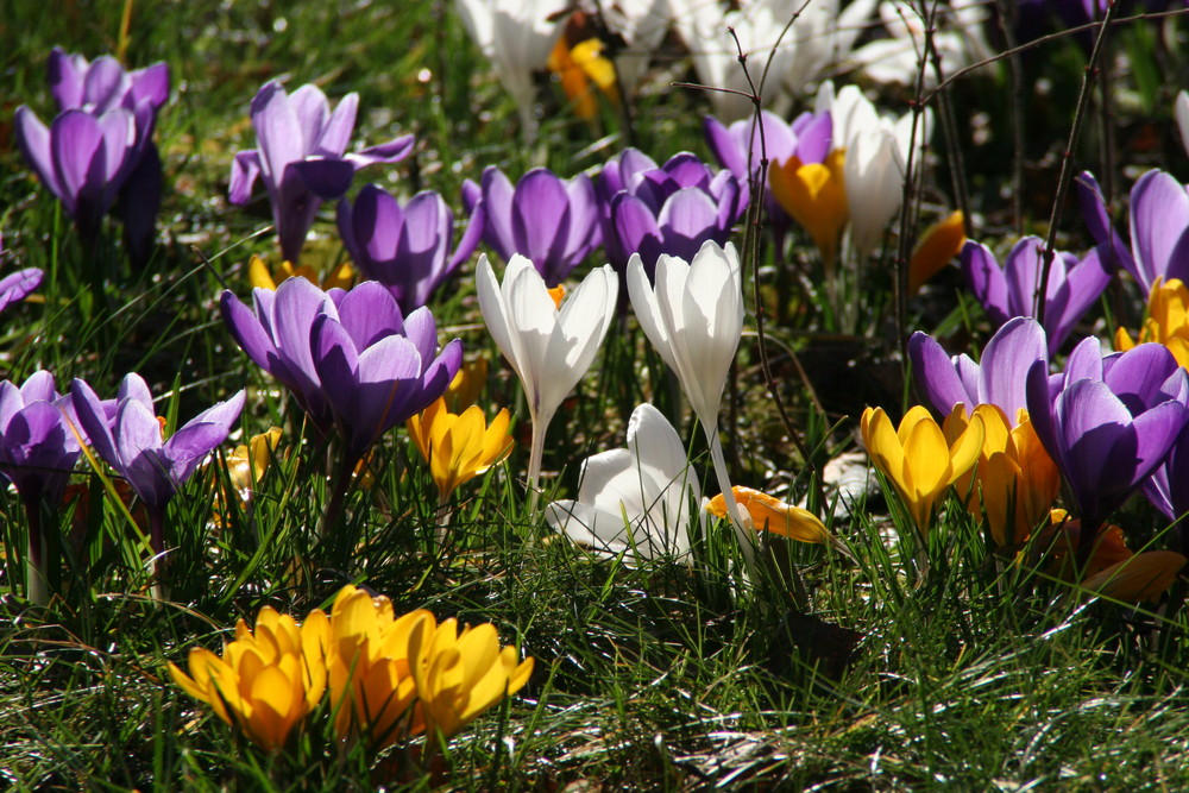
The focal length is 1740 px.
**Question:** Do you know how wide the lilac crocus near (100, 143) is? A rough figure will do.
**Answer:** About 54mm.

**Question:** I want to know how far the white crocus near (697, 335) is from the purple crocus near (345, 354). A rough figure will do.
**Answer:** About 108mm.

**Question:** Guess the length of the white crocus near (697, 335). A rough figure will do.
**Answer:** About 94mm.

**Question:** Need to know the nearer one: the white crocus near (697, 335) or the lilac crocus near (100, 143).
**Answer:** The white crocus.

